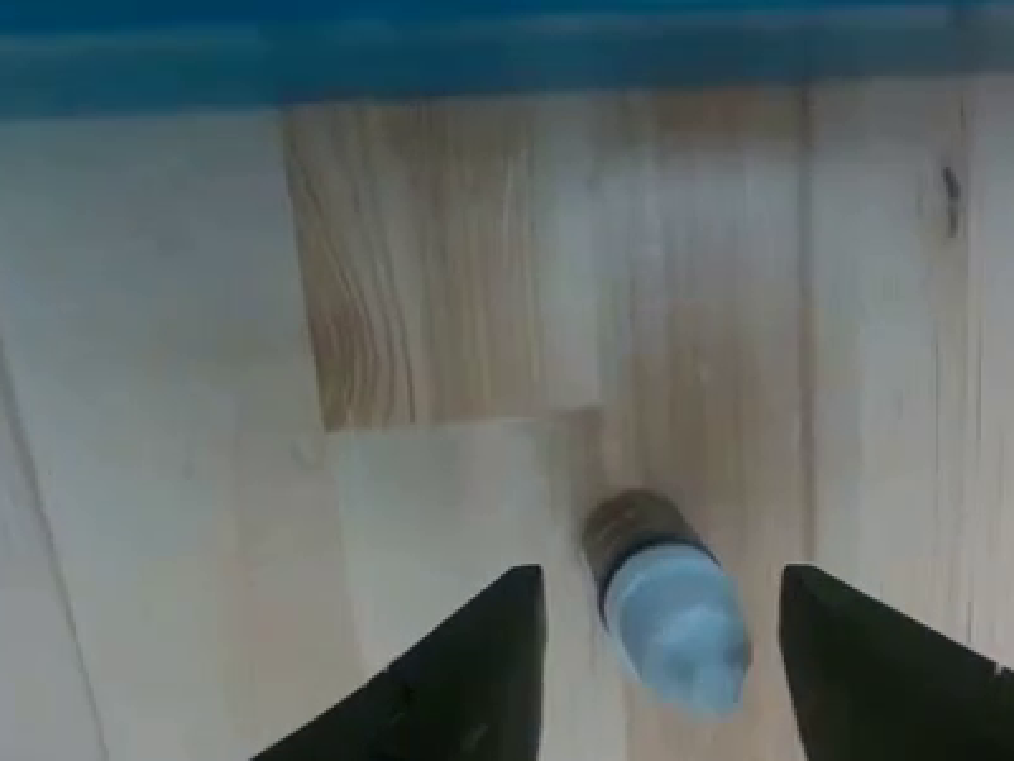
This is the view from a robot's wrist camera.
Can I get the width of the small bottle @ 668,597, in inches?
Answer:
about 0.7 in
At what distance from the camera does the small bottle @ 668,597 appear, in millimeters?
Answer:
about 109 mm
